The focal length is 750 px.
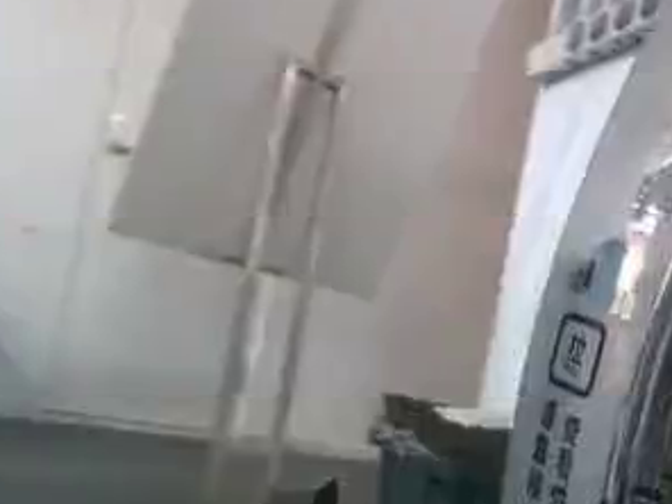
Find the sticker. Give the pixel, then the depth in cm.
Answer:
[564, 421], 22.8 cm

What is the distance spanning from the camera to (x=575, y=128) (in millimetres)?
1814

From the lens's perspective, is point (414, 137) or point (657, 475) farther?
point (414, 137)

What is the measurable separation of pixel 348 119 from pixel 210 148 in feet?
0.894

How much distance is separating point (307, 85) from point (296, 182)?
0.179 metres

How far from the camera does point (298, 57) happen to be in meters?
1.406

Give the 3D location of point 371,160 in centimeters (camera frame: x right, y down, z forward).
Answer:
(7.6, -18.0, 152.6)

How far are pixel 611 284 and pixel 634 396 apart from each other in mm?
35

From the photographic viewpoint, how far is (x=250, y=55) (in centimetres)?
137.1

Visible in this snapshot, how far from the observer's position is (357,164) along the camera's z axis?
1515 millimetres

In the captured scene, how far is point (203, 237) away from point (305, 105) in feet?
0.999

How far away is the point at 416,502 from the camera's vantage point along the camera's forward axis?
1.658 metres

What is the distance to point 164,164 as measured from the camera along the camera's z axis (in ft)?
4.437

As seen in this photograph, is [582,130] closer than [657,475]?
No

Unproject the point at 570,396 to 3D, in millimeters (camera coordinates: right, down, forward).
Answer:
(75, 46, 228)

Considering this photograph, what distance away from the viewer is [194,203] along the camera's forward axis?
139.1 cm

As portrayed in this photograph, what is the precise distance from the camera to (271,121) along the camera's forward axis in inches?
55.63
